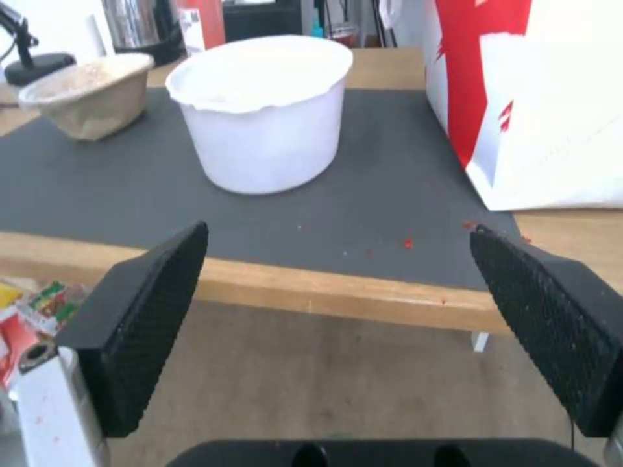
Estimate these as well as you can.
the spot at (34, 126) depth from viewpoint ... 57.0 cm
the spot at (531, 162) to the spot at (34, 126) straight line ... 77.3 cm
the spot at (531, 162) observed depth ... 30.9 cm
